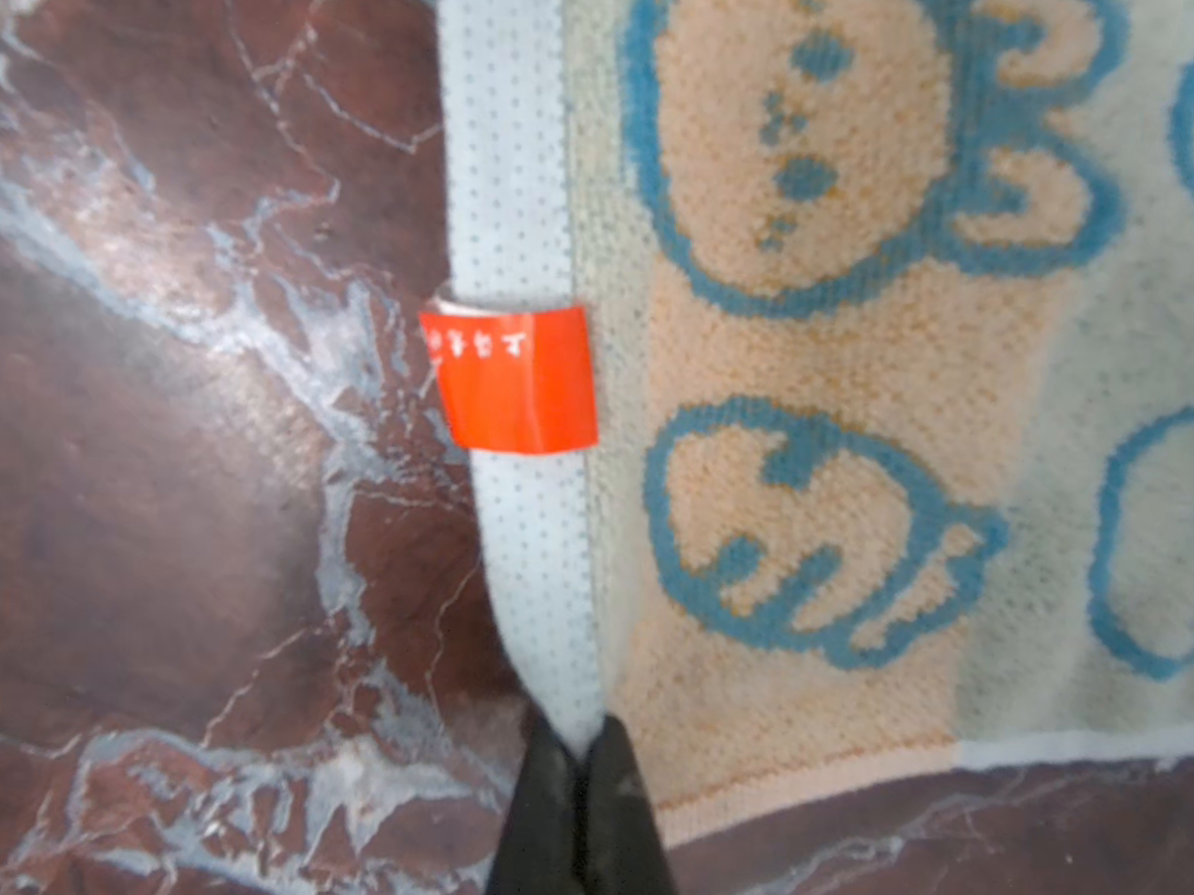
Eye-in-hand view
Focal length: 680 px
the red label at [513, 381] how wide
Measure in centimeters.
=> around 2.0 cm
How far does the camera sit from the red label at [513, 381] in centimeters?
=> around 8.7 cm
